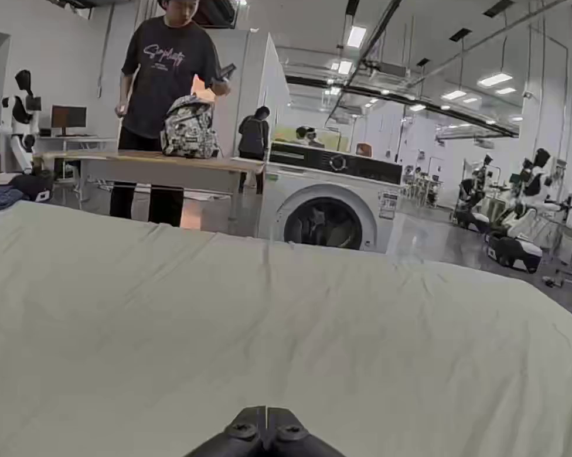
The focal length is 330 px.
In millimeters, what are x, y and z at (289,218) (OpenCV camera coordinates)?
(17, -43, 1456)

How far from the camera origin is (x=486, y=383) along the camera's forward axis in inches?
14.55

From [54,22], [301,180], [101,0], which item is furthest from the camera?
[101,0]

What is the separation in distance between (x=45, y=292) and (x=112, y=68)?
629.5 cm

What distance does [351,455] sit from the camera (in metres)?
0.251

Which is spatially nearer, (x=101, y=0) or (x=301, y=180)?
(x=301, y=180)

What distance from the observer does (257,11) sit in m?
6.993

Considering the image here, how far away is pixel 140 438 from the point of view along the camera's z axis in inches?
9.14

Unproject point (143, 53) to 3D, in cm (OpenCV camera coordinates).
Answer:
(-77.4, -100.4, 161.0)

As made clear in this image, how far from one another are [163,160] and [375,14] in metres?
8.302

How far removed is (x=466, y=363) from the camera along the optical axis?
1.363ft

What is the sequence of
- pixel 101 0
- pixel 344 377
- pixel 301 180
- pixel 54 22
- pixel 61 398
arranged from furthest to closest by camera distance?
pixel 101 0, pixel 54 22, pixel 301 180, pixel 344 377, pixel 61 398

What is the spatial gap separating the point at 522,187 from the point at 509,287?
3.859 metres

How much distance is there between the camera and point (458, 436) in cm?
27.7

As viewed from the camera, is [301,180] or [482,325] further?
[301,180]

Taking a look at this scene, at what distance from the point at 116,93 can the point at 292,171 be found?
5418 mm

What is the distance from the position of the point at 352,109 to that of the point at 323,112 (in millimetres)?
691

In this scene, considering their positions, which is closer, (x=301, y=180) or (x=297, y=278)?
(x=297, y=278)

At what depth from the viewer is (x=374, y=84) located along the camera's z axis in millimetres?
7443

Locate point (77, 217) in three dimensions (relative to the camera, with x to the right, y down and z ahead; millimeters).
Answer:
(-596, -44, 836)

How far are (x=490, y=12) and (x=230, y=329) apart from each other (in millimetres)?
9065

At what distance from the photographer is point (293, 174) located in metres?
1.389

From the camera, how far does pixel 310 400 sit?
320 millimetres
